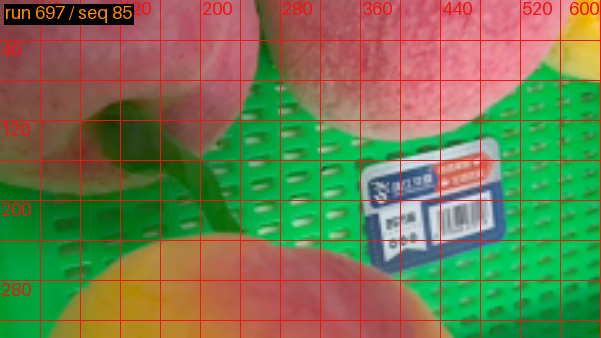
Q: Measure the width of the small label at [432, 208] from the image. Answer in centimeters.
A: I'd estimate 3.4 centimeters.
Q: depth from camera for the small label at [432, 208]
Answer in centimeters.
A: 18.2 centimeters, roughly.
